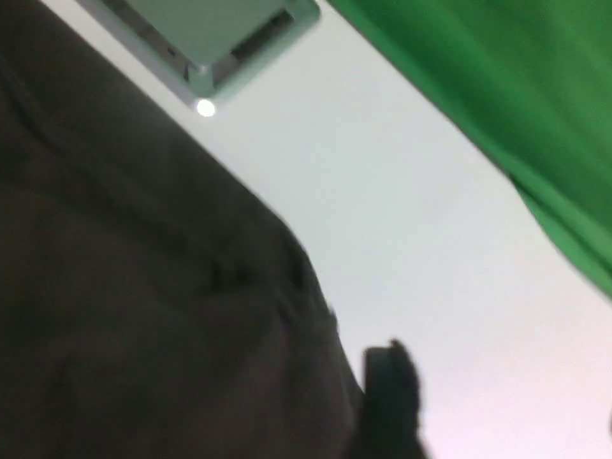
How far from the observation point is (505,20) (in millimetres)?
336

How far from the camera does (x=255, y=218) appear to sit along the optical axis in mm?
325

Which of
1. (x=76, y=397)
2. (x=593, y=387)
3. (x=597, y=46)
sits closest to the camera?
(x=76, y=397)

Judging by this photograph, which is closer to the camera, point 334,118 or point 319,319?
point 319,319

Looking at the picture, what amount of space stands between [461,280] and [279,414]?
0.450 ft

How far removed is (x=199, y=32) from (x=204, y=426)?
0.23m

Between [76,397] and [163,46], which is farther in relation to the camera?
[163,46]

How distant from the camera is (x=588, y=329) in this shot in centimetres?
36.4

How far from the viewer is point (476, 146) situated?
38.1 centimetres

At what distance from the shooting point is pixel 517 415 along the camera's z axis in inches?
13.28

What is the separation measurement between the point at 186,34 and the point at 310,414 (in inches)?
9.05

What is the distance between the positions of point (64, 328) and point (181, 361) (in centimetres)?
6.0

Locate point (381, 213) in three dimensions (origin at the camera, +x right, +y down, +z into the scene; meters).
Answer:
(0.046, -0.009, 0.350)

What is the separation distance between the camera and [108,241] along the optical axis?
0.998ft

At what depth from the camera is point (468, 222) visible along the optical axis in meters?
0.36

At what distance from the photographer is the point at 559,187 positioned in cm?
37.6

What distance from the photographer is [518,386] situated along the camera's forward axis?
0.34m

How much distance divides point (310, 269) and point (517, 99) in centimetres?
17.1

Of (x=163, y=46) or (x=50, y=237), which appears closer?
(x=50, y=237)

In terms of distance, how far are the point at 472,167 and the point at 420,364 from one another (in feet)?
0.43

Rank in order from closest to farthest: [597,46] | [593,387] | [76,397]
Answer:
[76,397] < [597,46] < [593,387]

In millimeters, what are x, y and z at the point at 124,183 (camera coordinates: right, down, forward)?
(-98, -25, 314)

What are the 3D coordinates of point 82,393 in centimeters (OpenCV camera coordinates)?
(-10.8, 7.9, 27.8)
